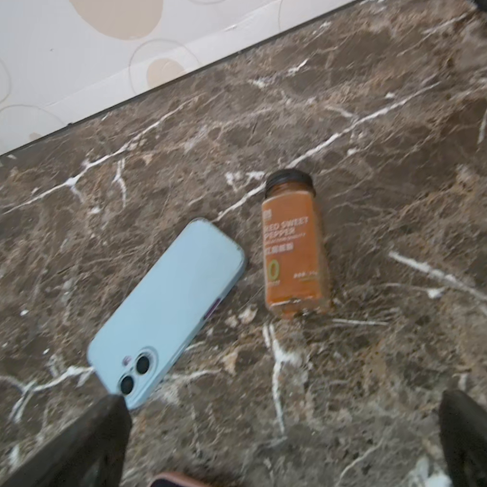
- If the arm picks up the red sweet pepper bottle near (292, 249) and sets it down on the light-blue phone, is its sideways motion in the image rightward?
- No.
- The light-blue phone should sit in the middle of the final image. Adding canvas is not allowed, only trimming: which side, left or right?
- Right.
